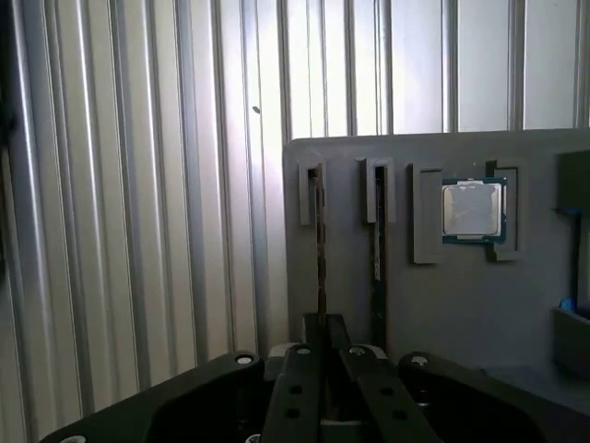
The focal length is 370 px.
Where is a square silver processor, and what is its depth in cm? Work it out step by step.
Position in the image: (472, 202)
Edge pixels: (442, 209), (501, 209)
Size in the image = 501 − 442 = 59 px
True size ≈ 3.2 cm
Distance from the camera = focal length × true size ÷ size in the image = 370 × 3.2 ÷ 59 = 20.1 cm
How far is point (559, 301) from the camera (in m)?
0.218
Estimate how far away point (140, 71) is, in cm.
21.9
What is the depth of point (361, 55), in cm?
21.6
